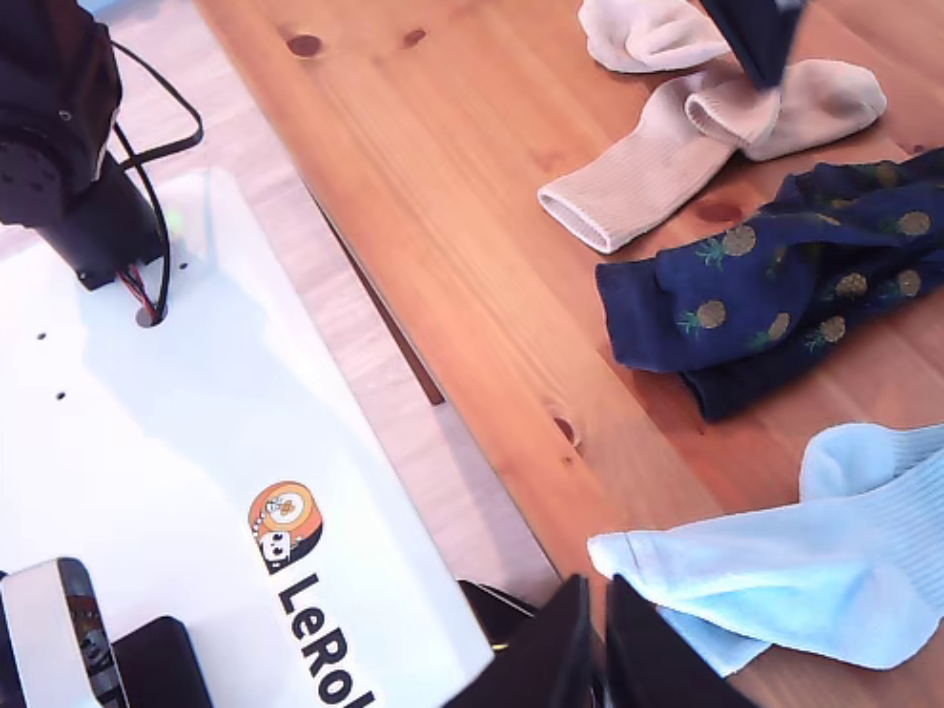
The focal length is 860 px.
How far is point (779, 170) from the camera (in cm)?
53.9
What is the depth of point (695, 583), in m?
0.37
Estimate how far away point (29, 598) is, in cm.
31.6
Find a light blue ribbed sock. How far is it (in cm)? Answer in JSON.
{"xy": [851, 579], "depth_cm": 37.4}
